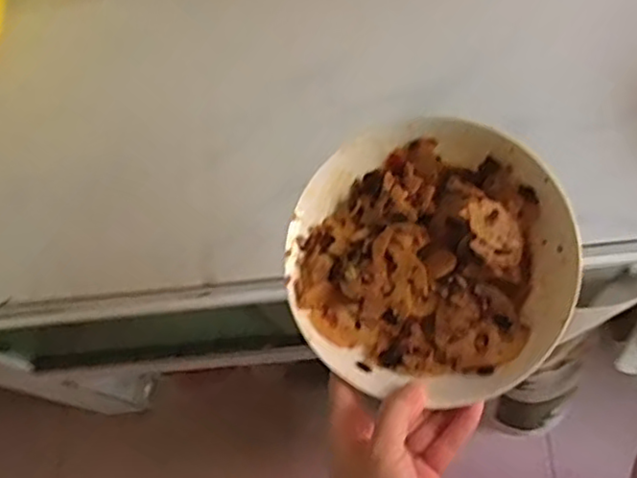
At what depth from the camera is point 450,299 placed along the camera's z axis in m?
0.455

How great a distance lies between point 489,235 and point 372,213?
0.259 feet

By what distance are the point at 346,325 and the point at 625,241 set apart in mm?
307

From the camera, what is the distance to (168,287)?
0.695m

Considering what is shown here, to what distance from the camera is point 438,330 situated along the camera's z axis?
17.65 inches

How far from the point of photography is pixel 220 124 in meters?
0.710

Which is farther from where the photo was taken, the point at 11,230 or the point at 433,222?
the point at 11,230

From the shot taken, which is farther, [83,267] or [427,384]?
[83,267]

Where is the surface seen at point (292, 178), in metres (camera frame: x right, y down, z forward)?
(-0.027, -0.065, 0.716)

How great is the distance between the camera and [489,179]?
451 millimetres

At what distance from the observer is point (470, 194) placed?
458 millimetres

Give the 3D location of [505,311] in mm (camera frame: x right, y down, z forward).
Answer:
(118, 45, 441)

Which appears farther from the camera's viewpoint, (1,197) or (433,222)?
(1,197)

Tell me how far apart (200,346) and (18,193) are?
38.1 cm

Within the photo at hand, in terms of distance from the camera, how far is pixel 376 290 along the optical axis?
1.508ft

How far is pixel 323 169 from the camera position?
1.540 ft

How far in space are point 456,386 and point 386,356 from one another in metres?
0.049

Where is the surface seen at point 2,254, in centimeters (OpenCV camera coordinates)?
(-34.4, 1.6, 74.9)

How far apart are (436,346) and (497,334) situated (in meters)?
0.038

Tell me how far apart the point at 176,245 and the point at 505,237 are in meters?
0.377

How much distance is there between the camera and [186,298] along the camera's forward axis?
2.292 ft
